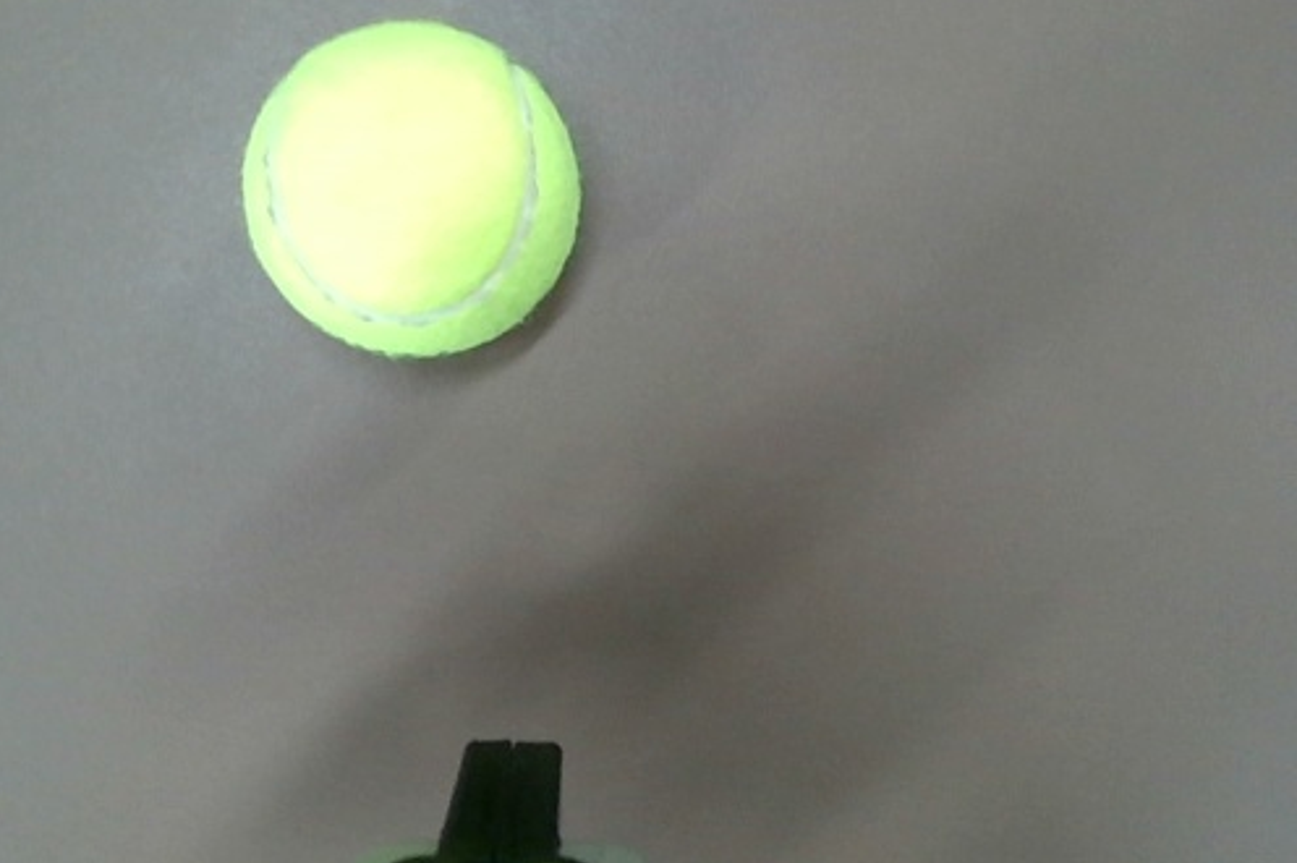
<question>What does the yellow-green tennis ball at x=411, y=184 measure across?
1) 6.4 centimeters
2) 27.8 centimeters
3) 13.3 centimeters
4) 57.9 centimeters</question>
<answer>1</answer>
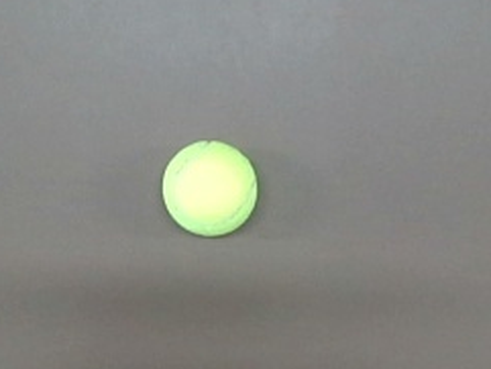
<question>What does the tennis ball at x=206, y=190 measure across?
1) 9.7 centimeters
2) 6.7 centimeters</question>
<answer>2</answer>
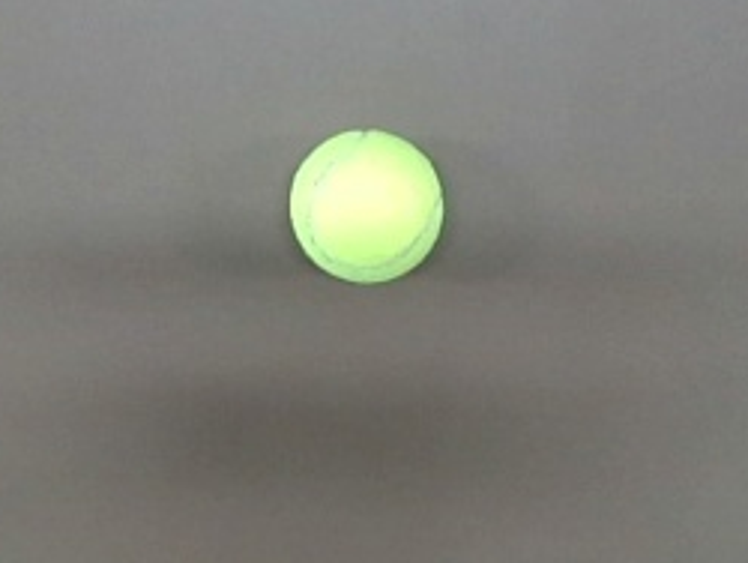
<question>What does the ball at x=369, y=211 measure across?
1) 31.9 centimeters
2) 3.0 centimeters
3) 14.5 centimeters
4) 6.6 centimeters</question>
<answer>4</answer>
